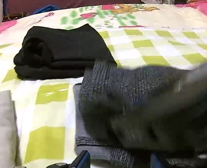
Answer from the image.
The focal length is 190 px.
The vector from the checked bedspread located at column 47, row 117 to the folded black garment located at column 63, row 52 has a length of 18.4 centimeters.
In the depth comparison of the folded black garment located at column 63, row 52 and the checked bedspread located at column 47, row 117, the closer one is the checked bedspread.
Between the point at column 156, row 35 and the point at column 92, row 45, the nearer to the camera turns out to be the point at column 92, row 45.
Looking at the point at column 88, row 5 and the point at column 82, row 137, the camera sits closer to the point at column 82, row 137.
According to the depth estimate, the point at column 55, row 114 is 27.7 centimeters from the camera.
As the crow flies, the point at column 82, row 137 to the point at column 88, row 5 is 213.1 centimeters.
